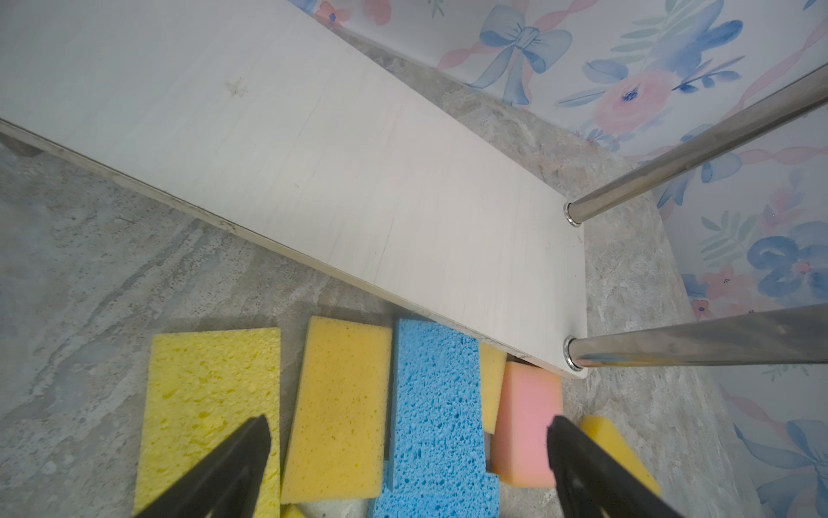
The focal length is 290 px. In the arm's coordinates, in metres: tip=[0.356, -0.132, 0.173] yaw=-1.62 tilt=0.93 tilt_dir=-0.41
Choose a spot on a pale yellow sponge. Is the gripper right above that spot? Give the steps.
Pale yellow sponge: at (337, 434)
Spot straight below the gripper: (322, 411)
Gap right in the picture ~ 0.013 m
Gap up in the picture ~ -0.015 m
Picture right, in the arm's axes = (cos(yaw), sin(yaw)) = (cos(-1.62), sin(-1.62)) = (-0.049, -0.999)
Picture up, in the arm's axes = (-sin(yaw), cos(yaw)) = (0.999, -0.049)
Move = gap right * picture right + gap up * picture up = 0.013 * (-0.049, -0.999) + (-0.015) * (0.999, -0.049) = (-0.016, -0.012) m
Goal = tip + move = (0.356, -0.132) + (-0.016, -0.012) = (0.340, -0.144) m
Distance to move = sqrt((-0.016)**2 + (-0.012)**2) = 0.02000 m
Lined up (within 0.02 m)? 0.02000 >= 0.02, so no
